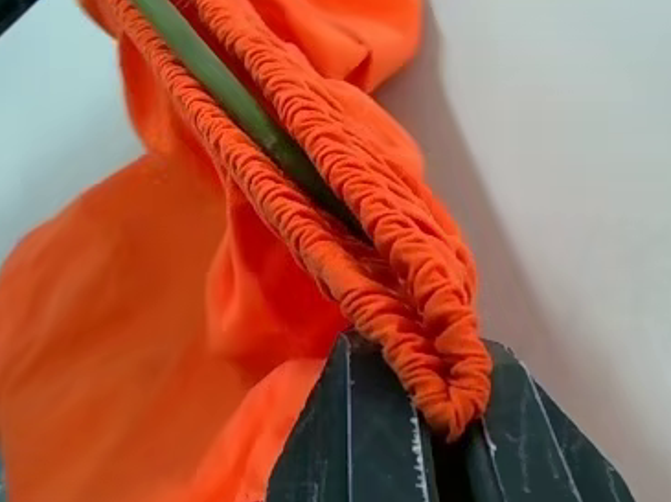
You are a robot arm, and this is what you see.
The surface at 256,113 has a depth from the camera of 9.4 centimeters.
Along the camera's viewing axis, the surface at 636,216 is 25.5 centimeters out.
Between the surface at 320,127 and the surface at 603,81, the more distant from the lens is the surface at 603,81.
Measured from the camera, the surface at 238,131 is 9.3 centimeters away.
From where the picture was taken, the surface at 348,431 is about 6.6 centimeters away.
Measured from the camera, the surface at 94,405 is 27.0 centimeters away.
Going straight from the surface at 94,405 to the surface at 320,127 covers 21.4 centimeters.
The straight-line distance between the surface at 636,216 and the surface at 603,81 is 7.6 centimeters.
